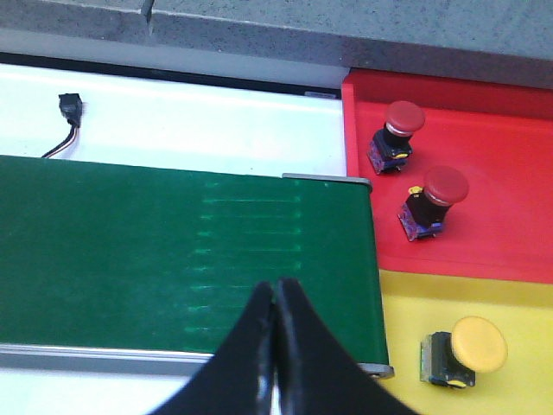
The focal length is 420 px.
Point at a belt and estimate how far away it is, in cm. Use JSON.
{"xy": [173, 251], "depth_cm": 31.9}
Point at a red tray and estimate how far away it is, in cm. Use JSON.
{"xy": [511, 234], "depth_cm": 43.3}
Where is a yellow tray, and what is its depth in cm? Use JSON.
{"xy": [518, 380], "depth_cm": 35.5}
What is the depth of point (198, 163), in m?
0.45
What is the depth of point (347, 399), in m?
0.06
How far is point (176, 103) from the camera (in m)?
0.49
